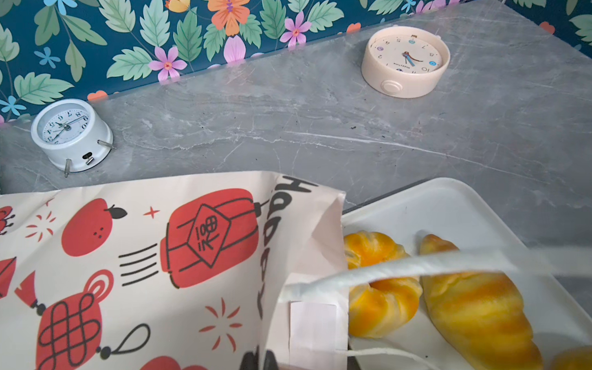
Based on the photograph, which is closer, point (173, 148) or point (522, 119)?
point (173, 148)

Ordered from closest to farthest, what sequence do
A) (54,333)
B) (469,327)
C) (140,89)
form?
(54,333), (469,327), (140,89)

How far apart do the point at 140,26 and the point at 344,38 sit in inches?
14.15

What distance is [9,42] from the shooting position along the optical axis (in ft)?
1.153

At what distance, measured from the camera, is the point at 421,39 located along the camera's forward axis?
1.668 feet

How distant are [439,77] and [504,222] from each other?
22.5 centimetres

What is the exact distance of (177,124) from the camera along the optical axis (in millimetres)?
406

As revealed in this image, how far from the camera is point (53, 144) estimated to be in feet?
1.033

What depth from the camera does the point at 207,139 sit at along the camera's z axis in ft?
1.291

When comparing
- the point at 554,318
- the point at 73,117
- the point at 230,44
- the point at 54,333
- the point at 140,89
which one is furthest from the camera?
the point at 230,44

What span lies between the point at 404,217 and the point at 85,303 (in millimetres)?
338

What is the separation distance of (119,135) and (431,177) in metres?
0.441

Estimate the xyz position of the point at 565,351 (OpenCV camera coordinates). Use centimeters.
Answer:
(23.1, 13.6, 25.7)

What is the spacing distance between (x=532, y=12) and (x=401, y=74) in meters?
0.440

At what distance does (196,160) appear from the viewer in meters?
0.370

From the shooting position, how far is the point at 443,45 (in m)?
0.487

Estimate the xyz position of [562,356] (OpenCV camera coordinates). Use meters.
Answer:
(0.225, 0.138, 0.252)

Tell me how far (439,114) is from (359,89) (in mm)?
124

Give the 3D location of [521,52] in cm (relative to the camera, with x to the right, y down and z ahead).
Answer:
(38.7, -21.1, 55.6)

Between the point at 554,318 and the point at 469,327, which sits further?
the point at 554,318

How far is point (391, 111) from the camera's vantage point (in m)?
0.452

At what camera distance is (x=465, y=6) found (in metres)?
0.640
